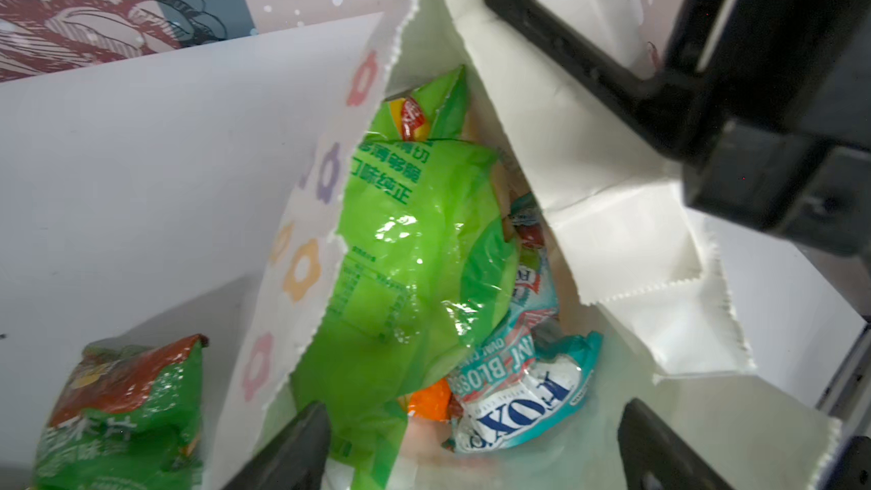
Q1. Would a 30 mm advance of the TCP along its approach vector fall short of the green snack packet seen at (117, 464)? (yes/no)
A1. yes

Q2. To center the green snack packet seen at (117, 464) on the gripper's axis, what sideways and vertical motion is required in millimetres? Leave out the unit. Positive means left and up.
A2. [+199, -116]

